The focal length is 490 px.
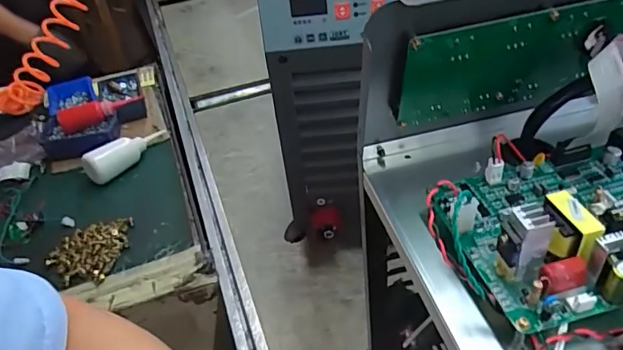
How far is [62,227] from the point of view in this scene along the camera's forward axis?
86.2cm

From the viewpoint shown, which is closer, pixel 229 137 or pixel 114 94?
pixel 229 137

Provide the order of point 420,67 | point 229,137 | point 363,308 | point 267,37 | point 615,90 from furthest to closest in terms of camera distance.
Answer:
point 229,137 > point 363,308 > point 267,37 > point 420,67 > point 615,90

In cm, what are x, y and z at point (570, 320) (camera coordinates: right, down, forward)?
(13.2, 7.4, 25.1)

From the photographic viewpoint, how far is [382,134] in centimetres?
39.2

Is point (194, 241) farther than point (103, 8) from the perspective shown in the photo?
No

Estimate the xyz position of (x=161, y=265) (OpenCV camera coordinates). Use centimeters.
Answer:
(-23.1, 14.0, 76.0)

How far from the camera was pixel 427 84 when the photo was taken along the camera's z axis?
411 mm

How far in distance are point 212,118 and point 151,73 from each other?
238mm

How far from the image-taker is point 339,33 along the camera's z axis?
543mm

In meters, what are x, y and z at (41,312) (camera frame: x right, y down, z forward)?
(-0.181, 0.093, 0.331)

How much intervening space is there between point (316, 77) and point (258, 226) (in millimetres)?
346

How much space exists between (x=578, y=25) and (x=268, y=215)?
606 millimetres

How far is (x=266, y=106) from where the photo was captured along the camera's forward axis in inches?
44.85

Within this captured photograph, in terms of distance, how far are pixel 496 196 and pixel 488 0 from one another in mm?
124

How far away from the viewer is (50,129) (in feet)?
3.476

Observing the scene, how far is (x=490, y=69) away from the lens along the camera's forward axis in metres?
0.399

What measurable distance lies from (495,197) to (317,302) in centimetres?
41.7

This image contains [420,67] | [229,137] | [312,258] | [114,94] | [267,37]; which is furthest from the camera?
[114,94]

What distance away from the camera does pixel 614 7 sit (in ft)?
1.070

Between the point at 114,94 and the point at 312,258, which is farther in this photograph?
the point at 114,94

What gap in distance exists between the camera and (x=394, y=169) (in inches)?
16.23

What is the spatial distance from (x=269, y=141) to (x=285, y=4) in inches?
21.50
